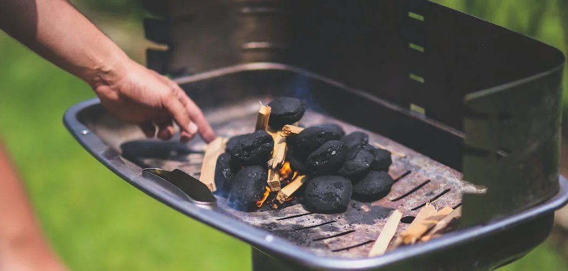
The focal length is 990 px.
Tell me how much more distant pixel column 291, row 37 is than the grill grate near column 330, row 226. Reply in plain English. Depth difference is 0.38 metres.
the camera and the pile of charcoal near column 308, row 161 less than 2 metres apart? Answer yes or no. Yes.
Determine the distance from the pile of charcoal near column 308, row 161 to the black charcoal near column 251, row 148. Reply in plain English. approx 0.08 metres
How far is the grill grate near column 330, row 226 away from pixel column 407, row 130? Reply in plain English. Just about 0.27 metres.
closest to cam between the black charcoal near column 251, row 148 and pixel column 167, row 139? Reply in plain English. The black charcoal near column 251, row 148 is closer to the camera.
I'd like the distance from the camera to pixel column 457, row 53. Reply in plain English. Close to 1.30 metres.
